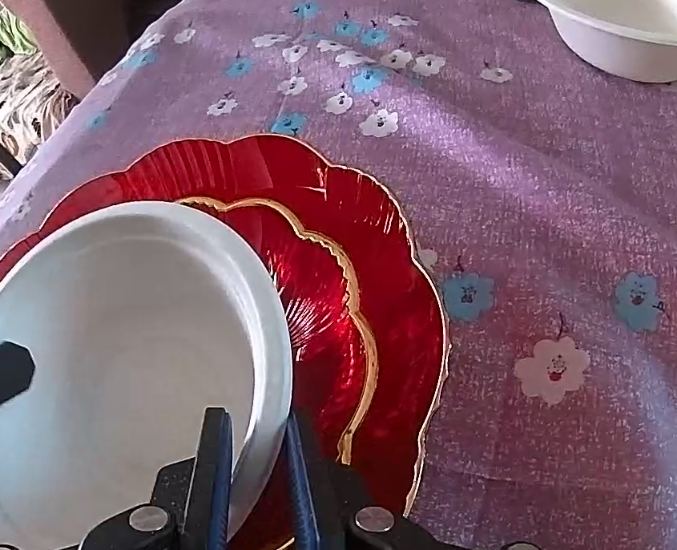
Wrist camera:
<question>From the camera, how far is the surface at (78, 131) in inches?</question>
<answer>12.9 inches.</answer>
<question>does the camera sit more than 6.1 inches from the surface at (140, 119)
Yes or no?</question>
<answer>Yes.</answer>
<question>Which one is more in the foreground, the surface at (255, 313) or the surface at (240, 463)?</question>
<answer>The surface at (240, 463).</answer>
